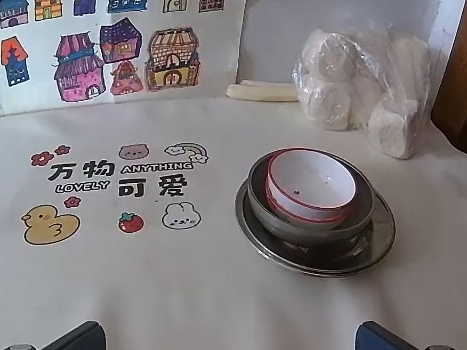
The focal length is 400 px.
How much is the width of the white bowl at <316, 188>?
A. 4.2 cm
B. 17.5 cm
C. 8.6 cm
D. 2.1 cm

C.

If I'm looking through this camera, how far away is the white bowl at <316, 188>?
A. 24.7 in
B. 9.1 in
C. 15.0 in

C.

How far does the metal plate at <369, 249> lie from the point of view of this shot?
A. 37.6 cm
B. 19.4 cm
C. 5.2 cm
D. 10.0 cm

A.

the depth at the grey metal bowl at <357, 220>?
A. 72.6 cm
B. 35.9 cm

B.

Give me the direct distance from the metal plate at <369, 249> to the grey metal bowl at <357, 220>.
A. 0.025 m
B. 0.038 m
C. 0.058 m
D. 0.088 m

B.

